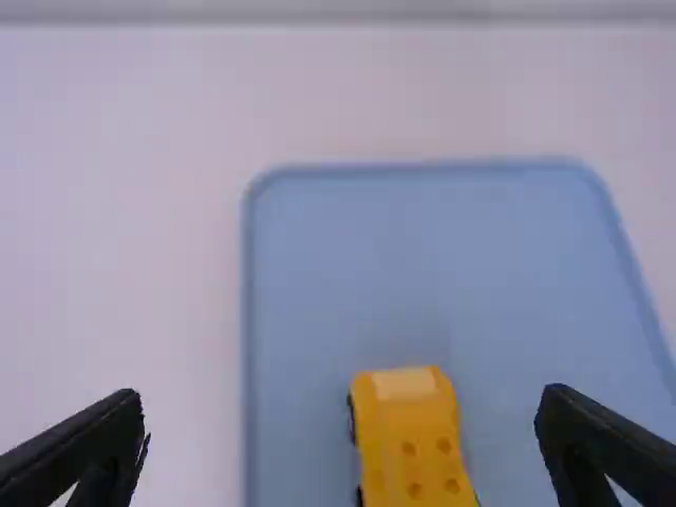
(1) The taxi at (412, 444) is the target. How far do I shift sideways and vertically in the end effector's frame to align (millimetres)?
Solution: 33 millimetres to the right; 90 millimetres down
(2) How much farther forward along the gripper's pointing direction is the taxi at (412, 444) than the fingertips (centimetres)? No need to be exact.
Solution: roughly 7 centimetres
